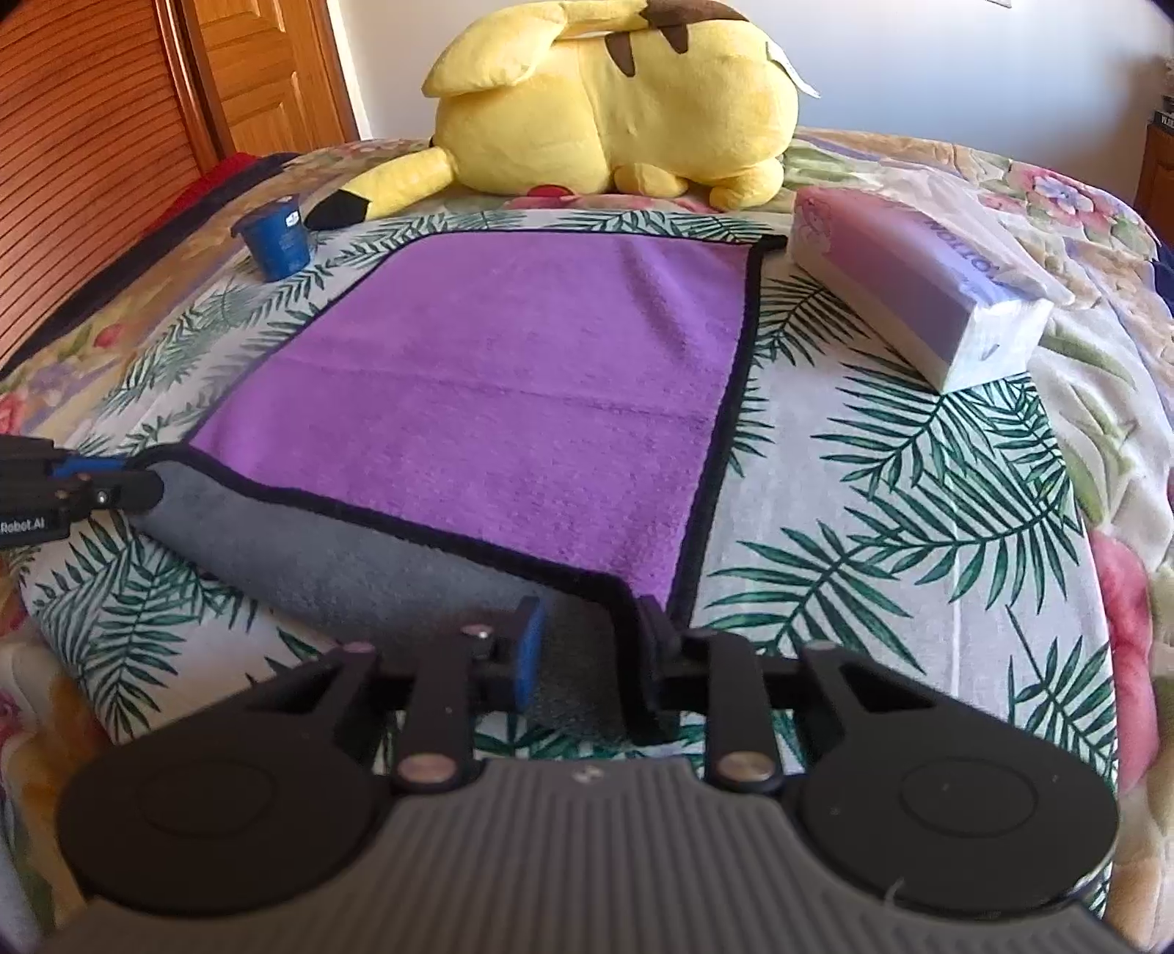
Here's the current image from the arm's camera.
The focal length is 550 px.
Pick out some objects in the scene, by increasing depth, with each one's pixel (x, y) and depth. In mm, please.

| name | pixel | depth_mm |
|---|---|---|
| tissue pack | [938, 301] | 212 |
| blue plastic cup | [274, 232] | 381 |
| yellow plush toy | [647, 97] | 416 |

